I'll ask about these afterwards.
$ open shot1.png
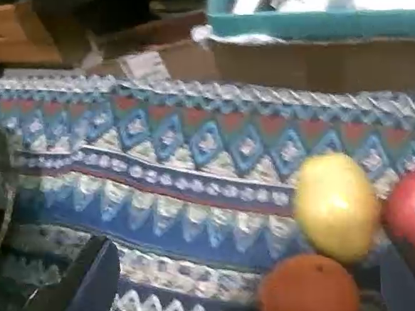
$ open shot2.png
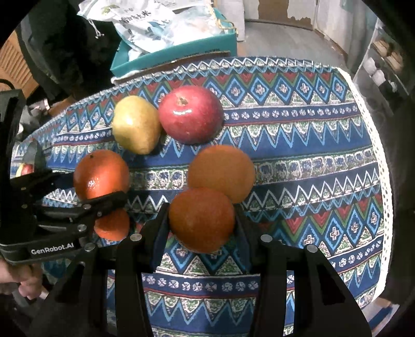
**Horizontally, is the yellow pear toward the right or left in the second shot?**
Left.

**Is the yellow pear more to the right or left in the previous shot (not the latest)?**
Right.

